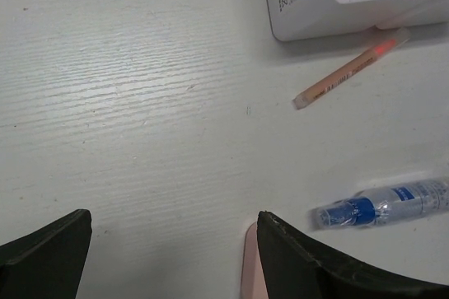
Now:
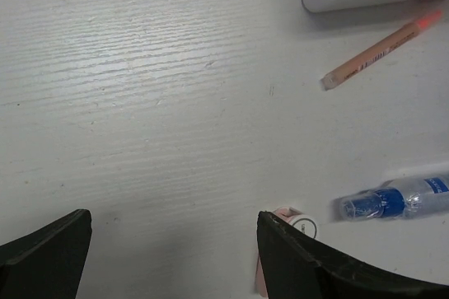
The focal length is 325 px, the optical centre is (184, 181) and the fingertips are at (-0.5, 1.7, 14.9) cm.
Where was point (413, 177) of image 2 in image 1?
[382, 187]
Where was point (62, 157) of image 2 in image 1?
[55, 174]
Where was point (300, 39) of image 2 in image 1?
[272, 65]
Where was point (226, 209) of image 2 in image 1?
[210, 221]
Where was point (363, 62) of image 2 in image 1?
[330, 84]
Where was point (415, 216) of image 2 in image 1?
[386, 222]
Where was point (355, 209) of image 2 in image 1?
[330, 217]
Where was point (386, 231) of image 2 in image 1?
[362, 239]
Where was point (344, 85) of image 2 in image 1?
[314, 104]
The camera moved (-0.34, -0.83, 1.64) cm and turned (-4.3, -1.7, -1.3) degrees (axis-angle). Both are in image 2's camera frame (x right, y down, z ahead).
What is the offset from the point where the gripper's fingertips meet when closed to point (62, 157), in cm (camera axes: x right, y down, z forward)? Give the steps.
Same point in image 1: (55, 174)
Lens distortion: small
With the camera's turn undone = (55, 174) rotated by (4.3, 1.7, 1.3) degrees = (66, 147)
Disparity in y = 147 - 157 = -10 px
Pixels from centre = 147 - 181 = -34 px
Depth = (focal length * move down - pixels from centre * move ahead) / disparity = (325 * (-0.83) - (-34) * 1.64) / (-10) = (-269.75 - (-55.76)) / (-10) = -213.99 / (-10) = 21.4 cm
Right of the camera = (x - centre x) * depth / focal length = (62 - 184) * 21.4 / 325 = -8.0 cm
Down from the camera = (y - centre y) * depth / focal length = (157 - 181) * 21.4 / 325 = -1.6 cm
Offset = (right, down, depth) - fingertips = (-8.0, -1.6, 21.4) - (-0.5, 1.7, 14.9) = (-7.5, -3.3, 6.5) cm
Is that point where the fingertips would close? no
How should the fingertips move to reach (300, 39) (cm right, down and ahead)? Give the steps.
Same point in image 1: (272, 65)
Lens distortion: small
With the camera's turn undone = (272, 65) rotated by (4.3, 1.7, 1.3) degrees = (288, 38)
Disparity in x = 288 - 300 = -12 px
Pixels from centre = 288 - 184 = 104 px
Depth = (focal length * move right - pixels from centre * move ahead) / disparity = (325 * (-0.34) - 104 * 1.64) / (-12) = (-110.5 - 170.56) / (-12) = -281.06 / (-12) = 23.4 cm
Right of the camera ~ 8.5 cm
Down from the camera ~ -10.4 cm
Offset = (right, down, depth) - fingertips = (8.5, -10.4, 23.4) - (-0.5, 1.7, 14.9) = (9.0, -12.1, 8.5) cm
Is that point where the fingertips would close? no
